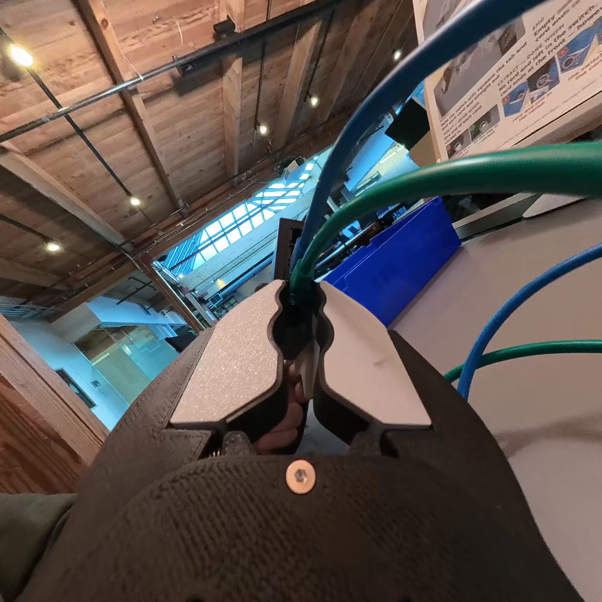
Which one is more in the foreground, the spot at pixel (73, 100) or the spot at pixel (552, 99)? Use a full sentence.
Weighing the spot at pixel (73, 100) against the spot at pixel (552, 99) for camera distance, the nearer is the spot at pixel (552, 99).
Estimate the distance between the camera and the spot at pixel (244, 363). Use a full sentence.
The scene depth at the spot at pixel (244, 363) is 0.080 metres.
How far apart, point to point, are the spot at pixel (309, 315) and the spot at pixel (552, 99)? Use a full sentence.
As the crow flies, the spot at pixel (309, 315) to the spot at pixel (552, 99) is 0.373 metres.
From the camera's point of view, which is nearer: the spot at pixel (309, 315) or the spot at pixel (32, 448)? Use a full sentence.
Looking at the spot at pixel (309, 315) and the spot at pixel (32, 448), what sits nearer the lens is the spot at pixel (309, 315).
